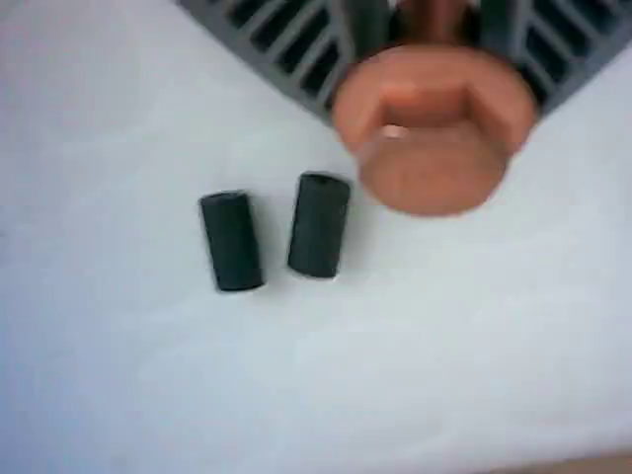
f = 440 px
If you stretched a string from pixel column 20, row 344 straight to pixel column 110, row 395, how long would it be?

approximately 6.4 centimetres

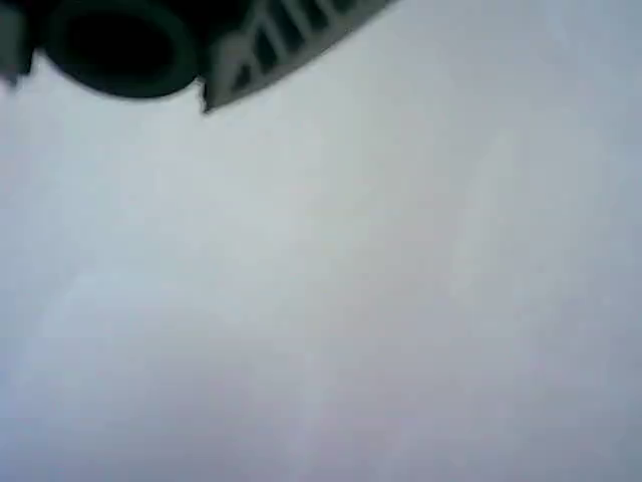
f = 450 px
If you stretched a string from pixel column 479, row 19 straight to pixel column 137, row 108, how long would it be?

approximately 15.2 centimetres

